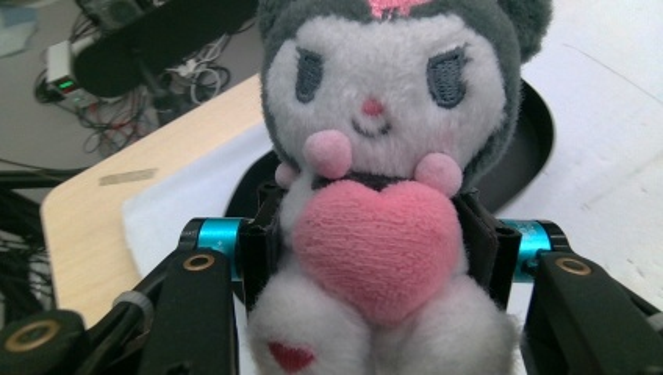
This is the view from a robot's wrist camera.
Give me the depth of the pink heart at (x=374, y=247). 47 millimeters
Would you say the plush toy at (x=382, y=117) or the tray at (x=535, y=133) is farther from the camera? the tray
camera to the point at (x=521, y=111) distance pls 306 millimeters
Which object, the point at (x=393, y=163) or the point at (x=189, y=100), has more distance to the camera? the point at (x=189, y=100)
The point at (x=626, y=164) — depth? 278 millimeters
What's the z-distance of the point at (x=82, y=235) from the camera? 339 millimeters
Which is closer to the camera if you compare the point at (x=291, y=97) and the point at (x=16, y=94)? the point at (x=291, y=97)
